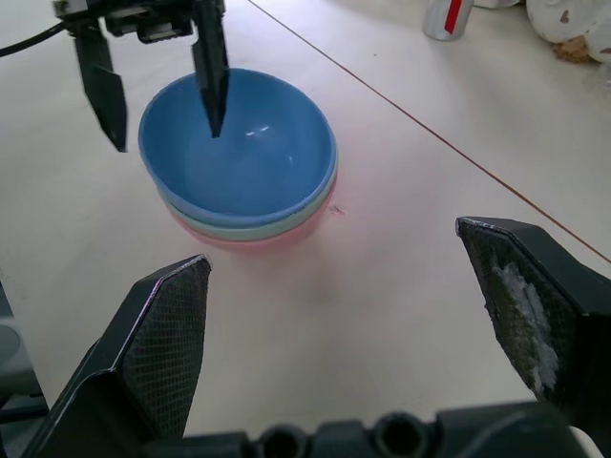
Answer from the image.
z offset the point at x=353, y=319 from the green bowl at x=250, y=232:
44 mm
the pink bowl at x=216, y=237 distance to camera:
230 mm
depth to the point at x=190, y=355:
83 mm
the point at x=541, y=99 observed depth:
410 mm
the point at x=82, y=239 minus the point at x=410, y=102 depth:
-112 mm
